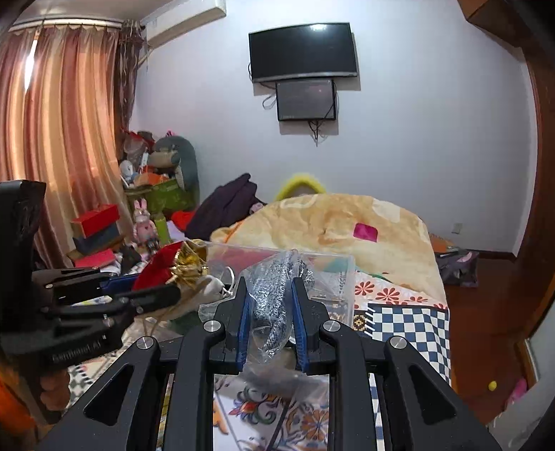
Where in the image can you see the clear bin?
(339, 280)

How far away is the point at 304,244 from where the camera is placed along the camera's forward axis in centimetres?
71.0

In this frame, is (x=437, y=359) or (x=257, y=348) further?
(x=437, y=359)

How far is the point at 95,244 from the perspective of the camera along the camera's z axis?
85.8cm

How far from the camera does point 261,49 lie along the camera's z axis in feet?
3.882

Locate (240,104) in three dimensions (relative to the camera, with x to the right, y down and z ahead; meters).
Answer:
(-0.273, -0.918, 1.466)

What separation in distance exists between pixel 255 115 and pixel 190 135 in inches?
24.16

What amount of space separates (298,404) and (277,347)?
0.124 metres

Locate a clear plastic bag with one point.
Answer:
(275, 291)

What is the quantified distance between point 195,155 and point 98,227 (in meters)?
1.076

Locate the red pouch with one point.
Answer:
(158, 266)

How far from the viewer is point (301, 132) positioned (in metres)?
1.443

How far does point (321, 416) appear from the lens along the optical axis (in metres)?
0.141

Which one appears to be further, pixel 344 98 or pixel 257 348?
pixel 344 98

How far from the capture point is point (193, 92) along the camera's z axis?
150.5 cm

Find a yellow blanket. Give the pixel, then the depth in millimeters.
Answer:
(339, 223), 735 millimeters

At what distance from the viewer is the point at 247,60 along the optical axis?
51.25 inches

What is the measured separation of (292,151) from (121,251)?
1.282 m

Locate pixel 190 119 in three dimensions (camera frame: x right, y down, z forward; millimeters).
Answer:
(-734, -906, 1614)

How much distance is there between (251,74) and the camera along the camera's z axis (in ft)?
4.236

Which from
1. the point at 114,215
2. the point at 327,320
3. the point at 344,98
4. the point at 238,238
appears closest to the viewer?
the point at 327,320
